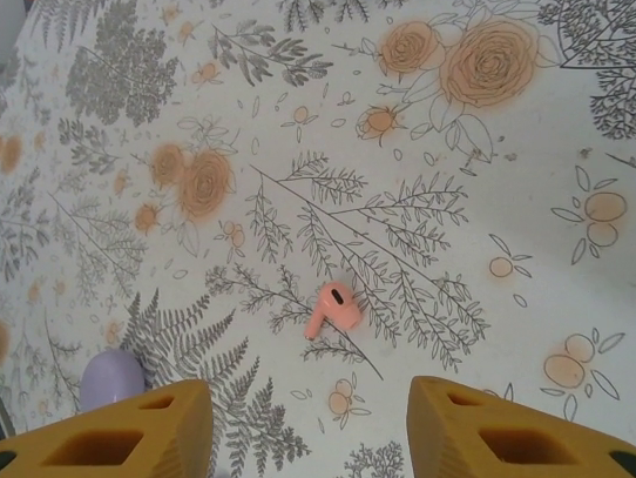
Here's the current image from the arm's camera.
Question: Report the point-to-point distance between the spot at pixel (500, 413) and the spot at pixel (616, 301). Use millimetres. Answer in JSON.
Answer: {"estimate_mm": 116}

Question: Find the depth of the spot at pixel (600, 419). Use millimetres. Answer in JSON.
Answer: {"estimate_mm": 160}

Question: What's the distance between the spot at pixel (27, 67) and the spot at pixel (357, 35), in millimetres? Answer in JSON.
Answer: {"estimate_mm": 389}

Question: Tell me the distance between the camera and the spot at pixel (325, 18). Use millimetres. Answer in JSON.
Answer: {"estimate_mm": 255}

